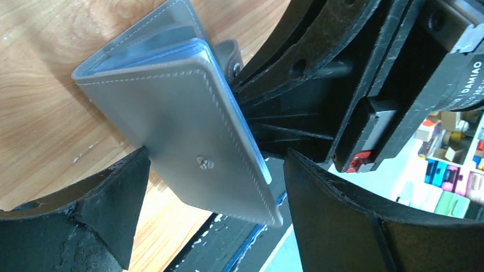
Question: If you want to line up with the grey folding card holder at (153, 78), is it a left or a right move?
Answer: left

